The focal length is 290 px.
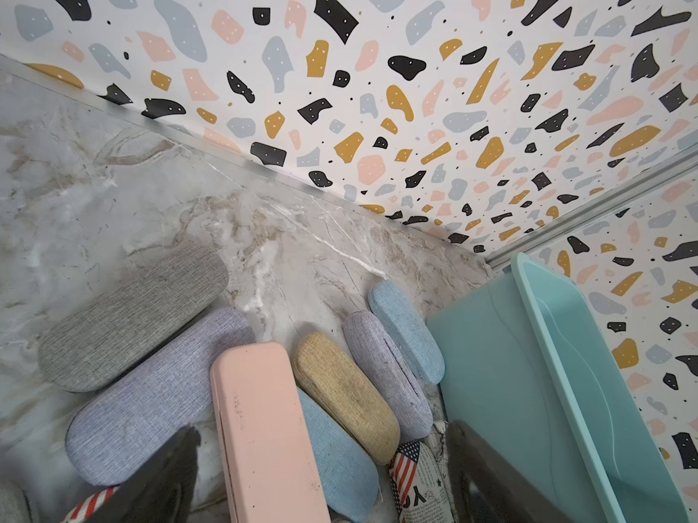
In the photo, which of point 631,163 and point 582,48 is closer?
point 582,48

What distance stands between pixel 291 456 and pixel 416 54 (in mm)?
430

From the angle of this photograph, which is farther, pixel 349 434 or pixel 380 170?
pixel 380 170

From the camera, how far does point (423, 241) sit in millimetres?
636

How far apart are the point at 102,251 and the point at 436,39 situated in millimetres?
423

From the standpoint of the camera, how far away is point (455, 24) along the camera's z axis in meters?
0.356

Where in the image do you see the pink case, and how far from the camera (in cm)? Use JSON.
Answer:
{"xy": [264, 429], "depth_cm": 22.6}

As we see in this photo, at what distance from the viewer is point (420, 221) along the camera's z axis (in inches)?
26.08

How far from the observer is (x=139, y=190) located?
30.2 centimetres

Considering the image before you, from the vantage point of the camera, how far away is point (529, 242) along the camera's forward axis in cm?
77.0

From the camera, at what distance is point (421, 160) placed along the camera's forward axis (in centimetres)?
51.8

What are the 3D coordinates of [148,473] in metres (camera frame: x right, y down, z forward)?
(-0.050, 0.049, 0.066)

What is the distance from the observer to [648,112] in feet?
1.674

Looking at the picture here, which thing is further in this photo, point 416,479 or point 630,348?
point 630,348

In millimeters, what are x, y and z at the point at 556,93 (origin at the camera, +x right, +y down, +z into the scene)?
(290, -223, 456)

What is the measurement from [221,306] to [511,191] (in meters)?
0.581

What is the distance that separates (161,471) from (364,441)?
0.288 m

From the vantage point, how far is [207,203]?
349 millimetres
